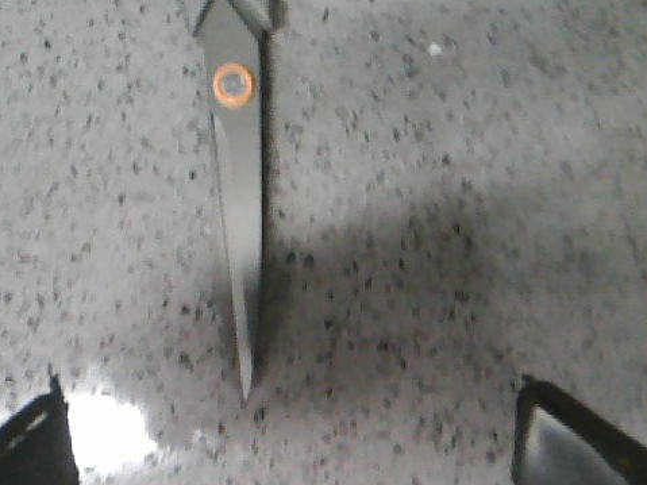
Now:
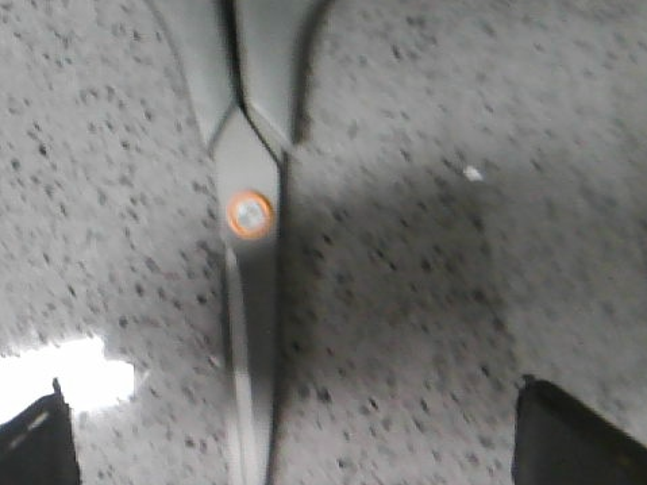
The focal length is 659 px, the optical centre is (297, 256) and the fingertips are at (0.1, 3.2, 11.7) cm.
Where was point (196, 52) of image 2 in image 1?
out of view
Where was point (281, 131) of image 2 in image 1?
[260, 8]
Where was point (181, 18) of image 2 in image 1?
out of view
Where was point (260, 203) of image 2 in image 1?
[243, 73]
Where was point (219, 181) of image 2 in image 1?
[206, 58]
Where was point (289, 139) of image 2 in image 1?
[268, 18]
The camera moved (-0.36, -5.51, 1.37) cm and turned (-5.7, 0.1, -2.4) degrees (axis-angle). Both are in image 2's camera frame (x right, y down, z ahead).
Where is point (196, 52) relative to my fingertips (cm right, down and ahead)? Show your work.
In image 1: out of view, so can't triangulate
Depth by eye ≈ 15.8 cm
Right of the camera = (x − centre x) × depth ÷ focal length = (196 − 297) × 15.8 ÷ 659 = -2.4 cm
Down from the camera = (y − centre y) × depth ÷ focal length = (52 − 256) × 15.8 ÷ 659 = -4.9 cm
From the fingertips = (right, down, depth) − fingertips = (-2.4, -4.9, 15.8) − (0.1, 3.2, 11.7) = (-2.5, -8.1, 4.1) cm
If I closed now, would that point be between the fingertips? no
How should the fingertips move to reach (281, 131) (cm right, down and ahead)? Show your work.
In image 1: (260, 8)
Lens distortion: small
Corrected for the turn = (260, 8) rotated by (5.7, -0.1, 2.4) degrees = (269, -71)
Shift in y = -71 − 131 = -202 px
Pixels from centre = -71 − 256 = -327 px
Depth = (focal length × move down − pixels from centre × move ahead) ÷ shift = (659 × (-5.51) − (-327) × 1.37) ÷ (-202) = (-3631.09 − (-447.99)) ÷ (-202) = -3183.1 ÷ (-202) = 15.8 cm
Right of the camera = (x − centre x) × depth ÷ focal length = (281 − 297) × 15.8 ÷ 659 = -0.4 cm
Down from the camera = (y − centre y) × depth ÷ focal length = (131 − 256) × 15.8 ÷ 659 = -3.0 cm
From the fingertips = (right, down, depth) − fingertips = (-0.4, -3.0, 15.8) − (0.1, 3.2, 11.7) = (-0.5, -6.2, 4.1) cm
If I closed now, would that point be between the fingertips? no
